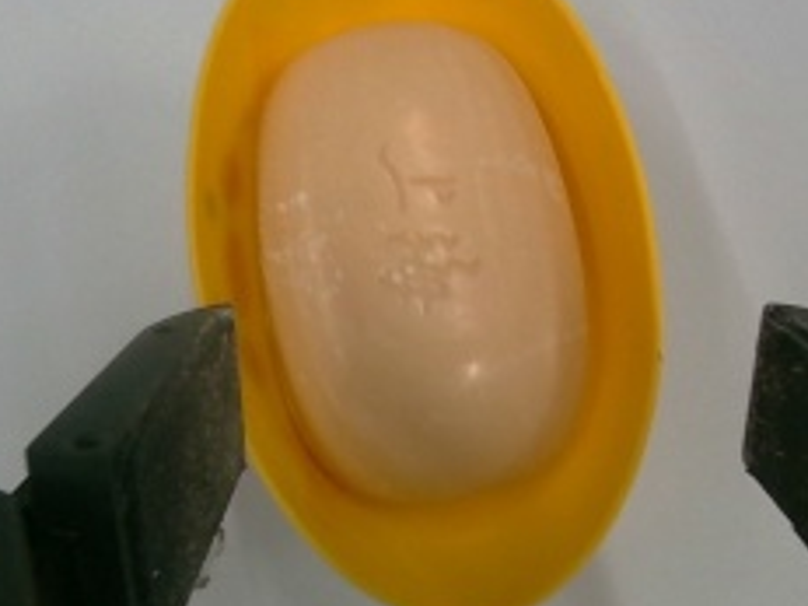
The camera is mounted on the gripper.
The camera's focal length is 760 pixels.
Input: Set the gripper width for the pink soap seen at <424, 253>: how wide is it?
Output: 56 mm
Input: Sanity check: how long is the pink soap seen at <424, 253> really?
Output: 90 mm
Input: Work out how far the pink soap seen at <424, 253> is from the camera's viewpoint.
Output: 125 mm
